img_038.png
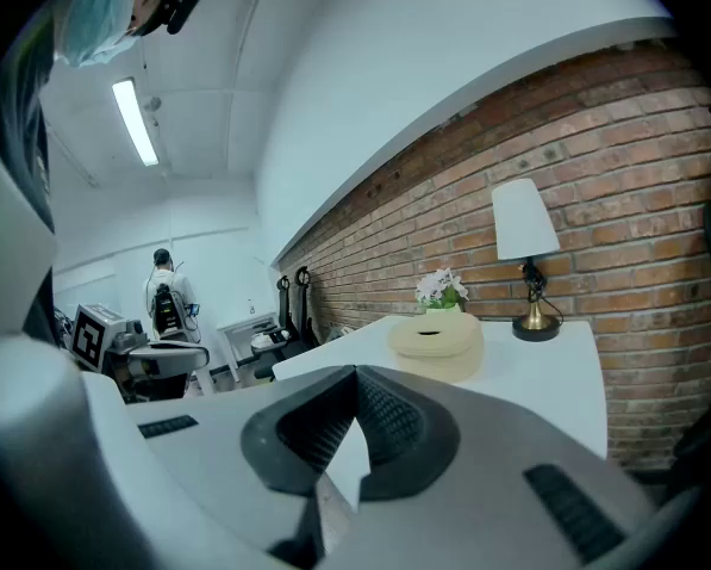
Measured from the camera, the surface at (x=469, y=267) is 0.56 m away.
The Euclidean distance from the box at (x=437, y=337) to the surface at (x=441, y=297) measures 0.26 m.
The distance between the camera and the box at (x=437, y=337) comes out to 0.35 m.
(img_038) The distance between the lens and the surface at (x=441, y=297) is 0.57 m.
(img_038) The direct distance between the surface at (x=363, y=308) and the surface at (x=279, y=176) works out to 1.52 m.
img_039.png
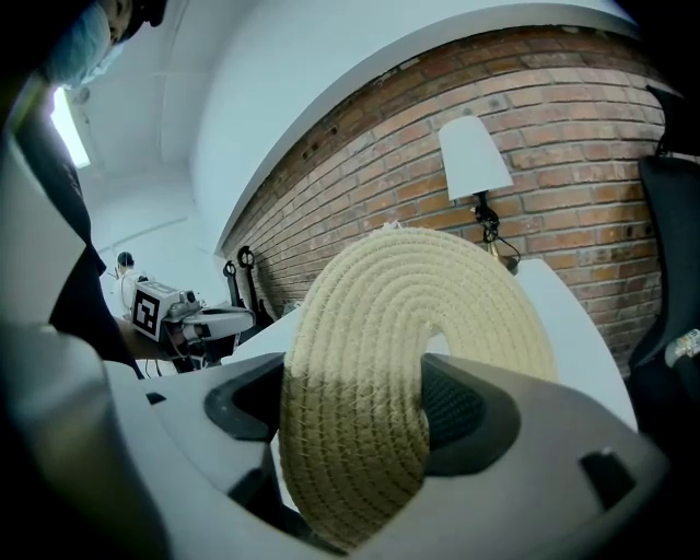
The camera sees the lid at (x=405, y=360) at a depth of 0.09 m.
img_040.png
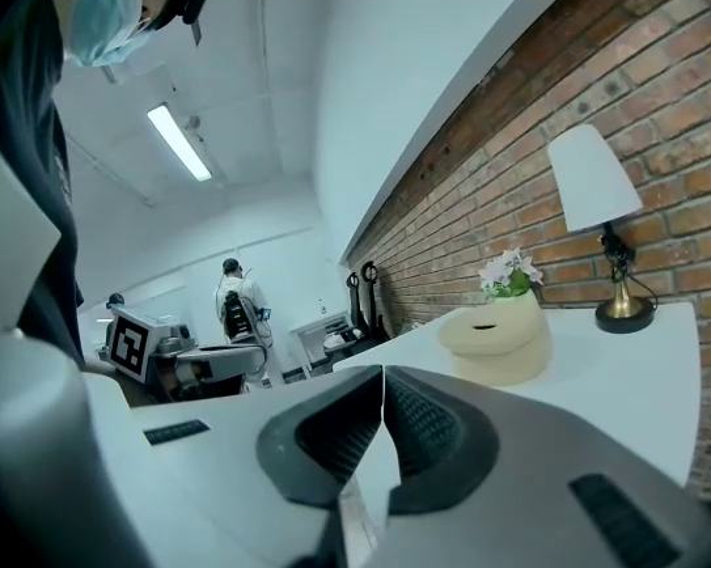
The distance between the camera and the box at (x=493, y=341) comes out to 0.26 m.
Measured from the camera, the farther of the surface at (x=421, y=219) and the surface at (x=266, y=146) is the surface at (x=266, y=146).
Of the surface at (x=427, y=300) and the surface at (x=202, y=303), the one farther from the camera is the surface at (x=202, y=303).
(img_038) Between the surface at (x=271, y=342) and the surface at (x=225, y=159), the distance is 3.00 m.
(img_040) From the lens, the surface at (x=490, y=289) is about 0.48 m away.
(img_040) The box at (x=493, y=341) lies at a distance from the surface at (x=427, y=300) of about 0.88 m.
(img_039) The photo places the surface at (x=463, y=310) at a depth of 0.09 m.
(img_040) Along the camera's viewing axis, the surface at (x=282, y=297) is 2.95 m out.
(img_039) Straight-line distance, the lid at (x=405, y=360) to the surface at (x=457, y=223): 0.51 m.
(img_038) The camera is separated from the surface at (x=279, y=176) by 1.52 m.
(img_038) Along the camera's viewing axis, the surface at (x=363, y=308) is 1.12 m out.
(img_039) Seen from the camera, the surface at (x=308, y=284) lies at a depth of 1.04 m.
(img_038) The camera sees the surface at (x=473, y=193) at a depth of 0.48 m.
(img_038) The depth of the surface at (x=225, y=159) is 2.20 m.
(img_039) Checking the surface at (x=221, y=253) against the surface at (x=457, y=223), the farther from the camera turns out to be the surface at (x=221, y=253).
